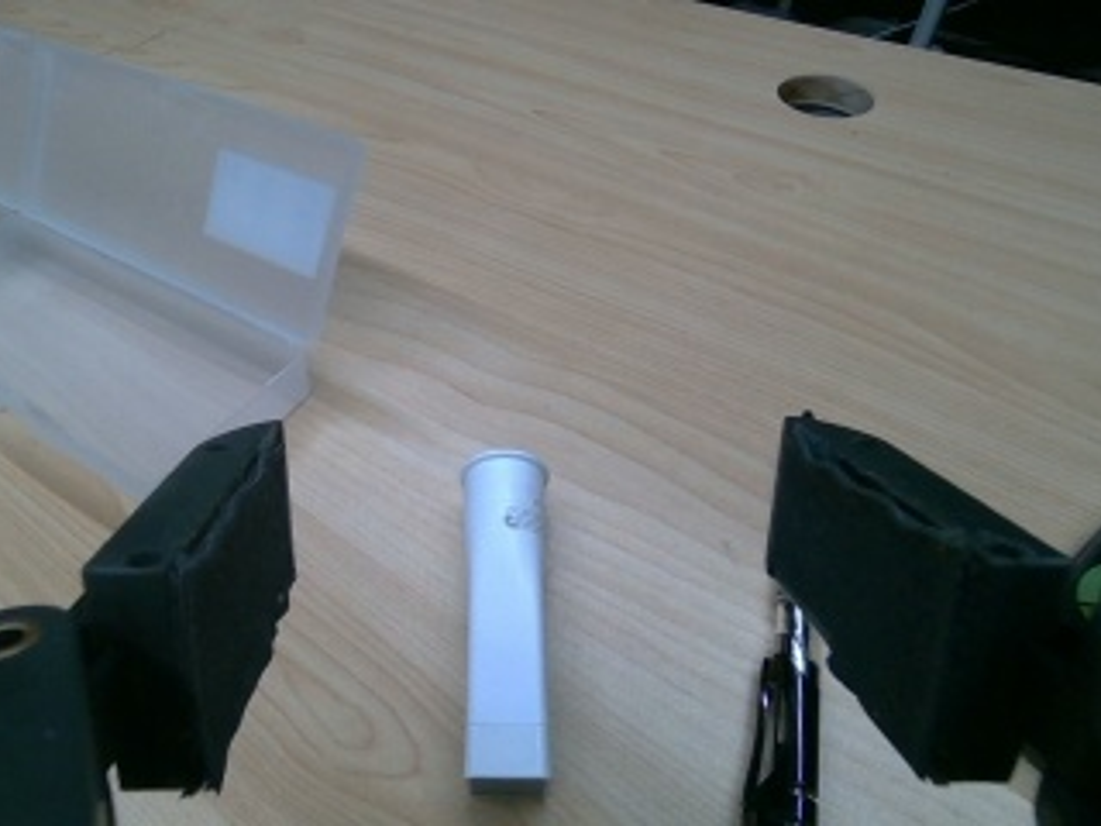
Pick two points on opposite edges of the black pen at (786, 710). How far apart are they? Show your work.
Real size ≈ 1.4 cm
Edge pixels: (758, 710), (817, 710)
Apparent size = 817 - 758 = 59 px
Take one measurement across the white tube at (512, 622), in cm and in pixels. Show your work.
Real size ≈ 1.9 cm
Edge pixels: (471, 623), (546, 622)
Apparent size = √((546 - 471)² + (623 - 622)²) = 75 px
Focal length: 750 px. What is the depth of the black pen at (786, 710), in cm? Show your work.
Distance from the camera = focal length × real size / apparent size = 750 × 1.4 / 59 = 17.8 cm
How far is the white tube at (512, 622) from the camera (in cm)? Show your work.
Distance from the camera = focal length × real size / apparent size = 750 × 1.9 / 75 = 19.0 cm
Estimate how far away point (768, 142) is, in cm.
37.2
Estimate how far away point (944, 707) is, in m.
0.07
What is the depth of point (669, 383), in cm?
26.7
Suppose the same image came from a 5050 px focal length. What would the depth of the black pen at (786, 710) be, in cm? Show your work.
Distance from the camera = focal length × real size / apparent size = 5050 × 1.4 / 59 = 119.8 cm
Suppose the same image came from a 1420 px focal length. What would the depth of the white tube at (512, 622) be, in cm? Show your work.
Distance from the camera = focal length × real size / apparent size = 1420 × 1.9 / 75 = 36.0 cm
